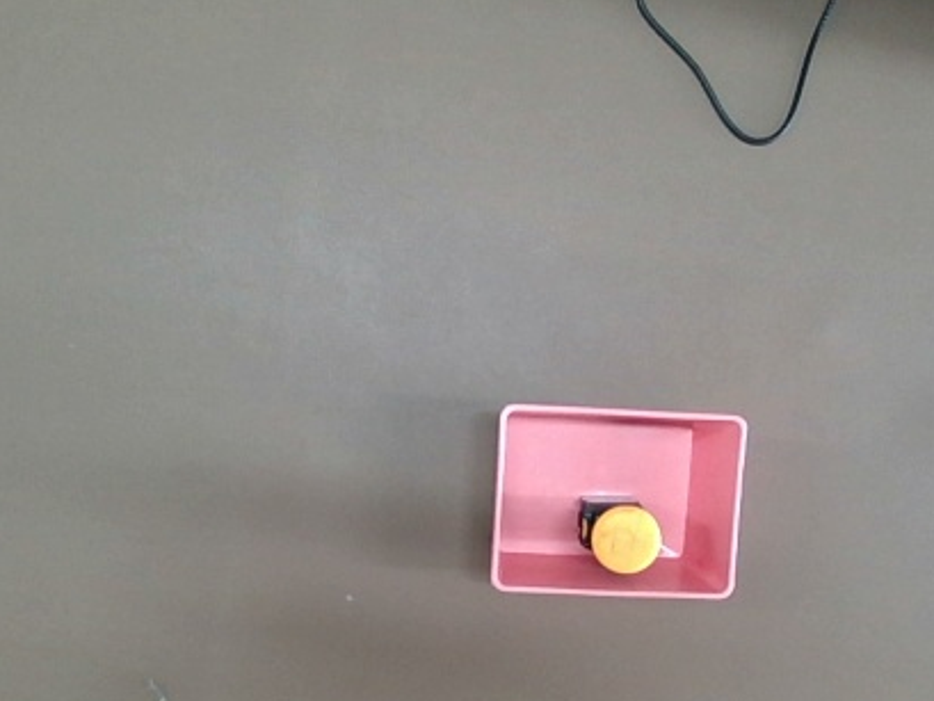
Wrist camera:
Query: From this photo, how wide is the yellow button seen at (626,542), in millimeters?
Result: 39 millimeters
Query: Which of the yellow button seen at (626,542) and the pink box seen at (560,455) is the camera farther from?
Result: The pink box
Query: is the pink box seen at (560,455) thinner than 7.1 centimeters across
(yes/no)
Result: No
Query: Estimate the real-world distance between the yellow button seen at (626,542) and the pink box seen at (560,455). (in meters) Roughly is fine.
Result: 0.10 meters
